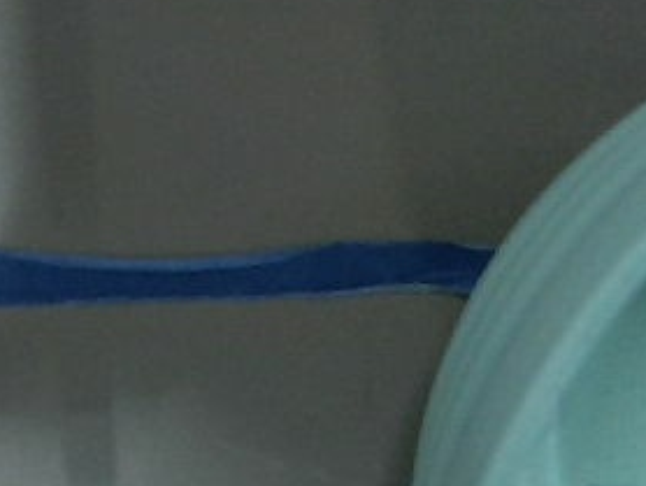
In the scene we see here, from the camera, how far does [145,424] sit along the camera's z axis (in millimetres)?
174

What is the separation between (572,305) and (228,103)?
0.188 feet

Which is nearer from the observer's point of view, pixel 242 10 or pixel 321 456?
pixel 242 10

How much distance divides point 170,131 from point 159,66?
0.010 metres

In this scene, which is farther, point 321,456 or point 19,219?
point 321,456

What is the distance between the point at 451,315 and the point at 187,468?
50 mm

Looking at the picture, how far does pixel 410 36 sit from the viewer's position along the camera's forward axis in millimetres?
163

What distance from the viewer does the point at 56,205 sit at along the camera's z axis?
0.528ft

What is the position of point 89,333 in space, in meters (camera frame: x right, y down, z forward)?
(-0.036, 0.014, 0.168)

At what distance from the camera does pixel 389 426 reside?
0.594 feet

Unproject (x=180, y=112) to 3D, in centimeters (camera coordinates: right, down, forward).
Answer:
(-2.1, -2.0, 16.0)

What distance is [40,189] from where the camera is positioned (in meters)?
0.160

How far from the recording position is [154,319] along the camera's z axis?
0.554 ft

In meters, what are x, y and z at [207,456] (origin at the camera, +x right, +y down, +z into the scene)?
(-0.019, 0.034, 0.177)

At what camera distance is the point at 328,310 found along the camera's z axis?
17.3 centimetres

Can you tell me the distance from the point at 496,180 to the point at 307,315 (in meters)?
0.037

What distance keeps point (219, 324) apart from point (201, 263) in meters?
0.010

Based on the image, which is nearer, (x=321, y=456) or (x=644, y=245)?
(x=644, y=245)

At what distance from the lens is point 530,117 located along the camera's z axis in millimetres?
171

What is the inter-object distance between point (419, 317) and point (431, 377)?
0.011m

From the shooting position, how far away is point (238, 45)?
15.9cm
